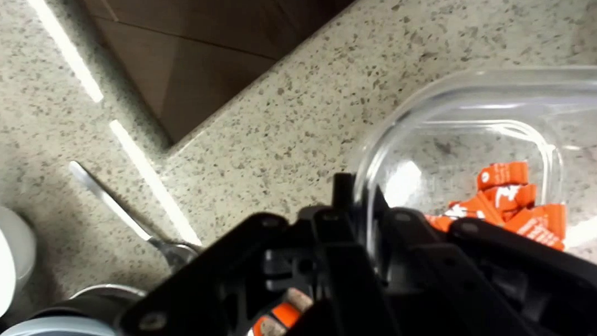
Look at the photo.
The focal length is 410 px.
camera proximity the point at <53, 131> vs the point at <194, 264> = the point at <194, 264>
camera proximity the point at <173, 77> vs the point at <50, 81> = the point at <50, 81>
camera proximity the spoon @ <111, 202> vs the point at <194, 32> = the spoon @ <111, 202>
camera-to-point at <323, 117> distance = 314 millimeters
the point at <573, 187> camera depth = 276 millimeters
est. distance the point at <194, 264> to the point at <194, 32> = 626 millimeters
